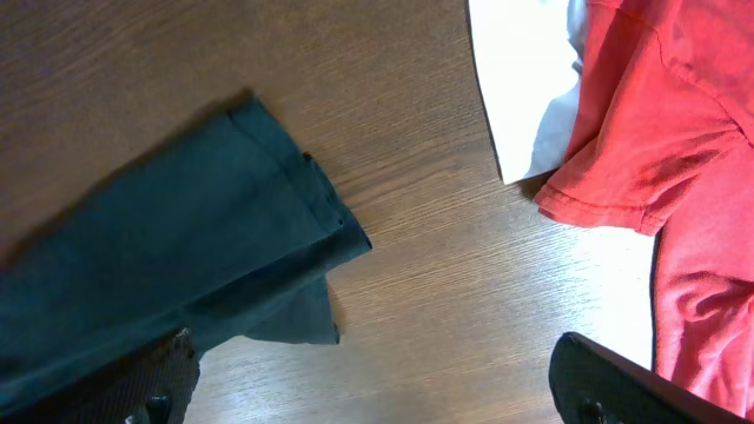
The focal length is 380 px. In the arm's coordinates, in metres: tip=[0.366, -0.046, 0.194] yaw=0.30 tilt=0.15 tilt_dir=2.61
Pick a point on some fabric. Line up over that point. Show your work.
Fabric: pixel (200, 247)
Going straight down, the gripper lands at: (402, 172)
Error right in the picture ≈ -0.170 m
Error up in the picture ≈ -0.069 m
Picture right, in the arm's axes = (cos(yaw), sin(yaw)) = (cos(0.30), sin(0.30)) = (0.955, 0.296)
Picture up, in the arm's axes = (-sin(yaw), cos(yaw)) = (-0.296, 0.955)
Move = error right × picture right + error up × picture up = -0.170 × (0.955, 0.296) + (-0.069) × (-0.296, 0.955) = (-0.142, -0.116) m
New position = tip + move = (0.366, -0.046) + (-0.142, -0.116) = (0.224, -0.162) m
Length of the move = √((-0.142)² + (-0.116)²) = 0.183 m
Already lined up (within 0.02 m)? 0.183 ≥ 0.02, so no
